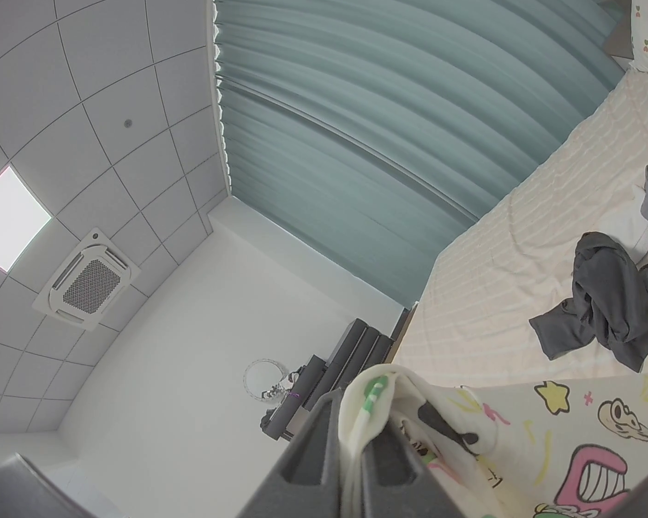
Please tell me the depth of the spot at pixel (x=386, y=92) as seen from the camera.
about 128.1 cm
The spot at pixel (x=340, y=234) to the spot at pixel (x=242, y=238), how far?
about 132.5 cm
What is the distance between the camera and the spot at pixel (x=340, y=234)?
about 259.0 cm
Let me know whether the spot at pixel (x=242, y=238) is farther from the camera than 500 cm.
no
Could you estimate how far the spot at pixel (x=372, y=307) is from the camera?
about 287.4 cm
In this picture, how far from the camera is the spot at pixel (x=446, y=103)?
about 113.1 cm
